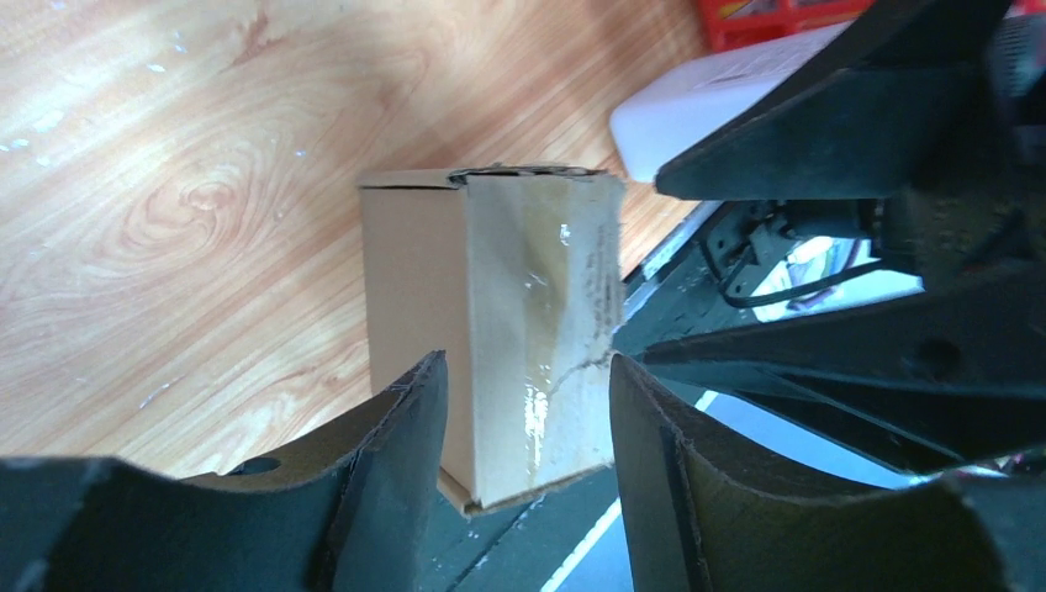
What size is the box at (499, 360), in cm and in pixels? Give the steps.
True size ≈ 11.0 cm
Edge pixels: (490, 168), (507, 504)
Apparent size = √((507 - 490)² + (504 - 168)²) = 336 px
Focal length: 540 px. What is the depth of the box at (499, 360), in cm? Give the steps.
Depth = focal length · true size / apparent size = 540 · 11.0 / 336 = 17.7 cm
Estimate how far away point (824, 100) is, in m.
0.142
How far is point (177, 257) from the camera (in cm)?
20.3
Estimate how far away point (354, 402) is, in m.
0.251
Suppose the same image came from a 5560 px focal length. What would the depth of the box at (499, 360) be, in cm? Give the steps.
Depth = focal length · true size / apparent size = 5560 · 11.0 / 336 = 182.0 cm
